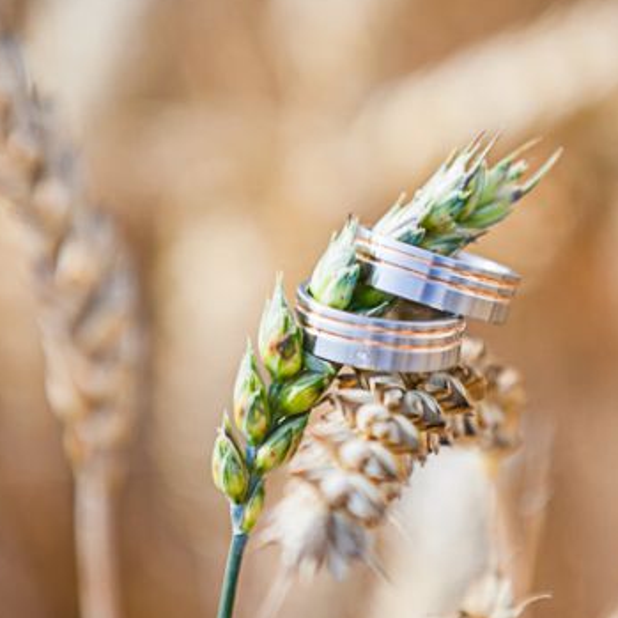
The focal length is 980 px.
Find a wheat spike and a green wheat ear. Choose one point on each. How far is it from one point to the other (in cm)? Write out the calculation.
Wheat spike: pixel (385, 452), depth: about 12.6 cm
Green wheat ear: pixel (432, 220), depth: about 12.9 cm
Gap across the image: about 3.1 cm
Depth gap = 12.9 - 12.6 = 0.3 cm
Straight-line distance = sqrt(gap across the image^2 + depth gap^2) = sqrt(3.1^2 + 0.3^2) = 3.1 cm
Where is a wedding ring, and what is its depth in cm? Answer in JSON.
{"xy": [379, 339], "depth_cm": 11.8}
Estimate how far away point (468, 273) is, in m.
0.127
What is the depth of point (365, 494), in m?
0.127
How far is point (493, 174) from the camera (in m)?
0.132
